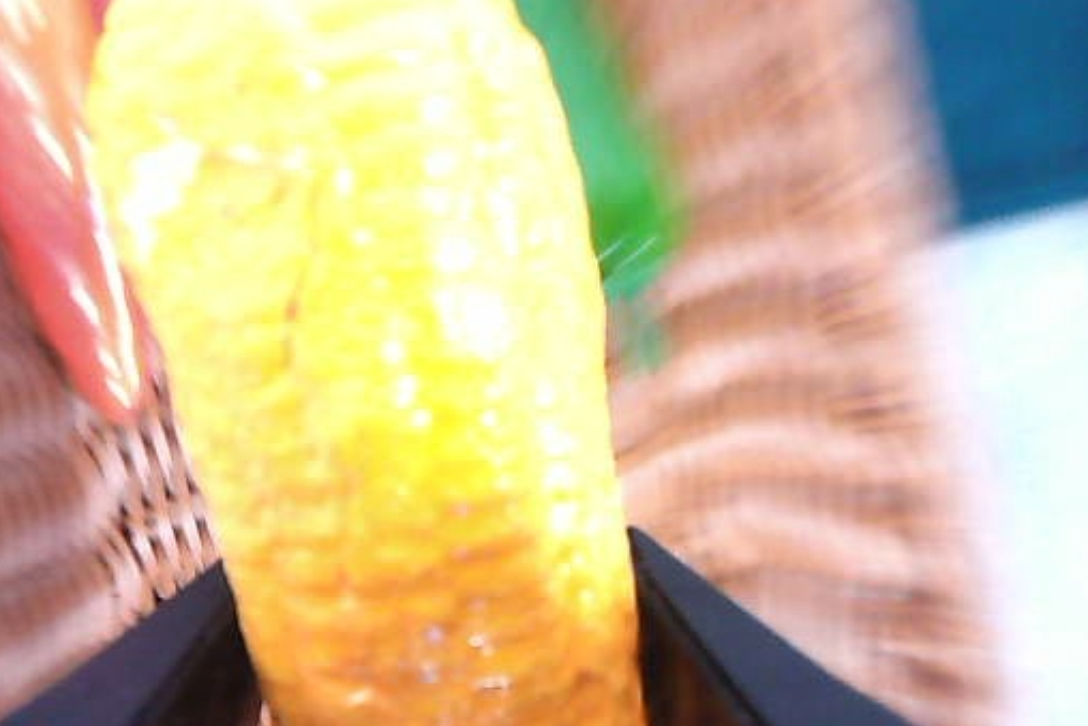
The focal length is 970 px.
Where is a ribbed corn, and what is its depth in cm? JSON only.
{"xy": [371, 388], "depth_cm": 7.9}
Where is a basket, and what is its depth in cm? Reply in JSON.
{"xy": [776, 345], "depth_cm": 20.6}
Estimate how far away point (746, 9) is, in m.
0.192
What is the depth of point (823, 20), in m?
0.181
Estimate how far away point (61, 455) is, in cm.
20.4
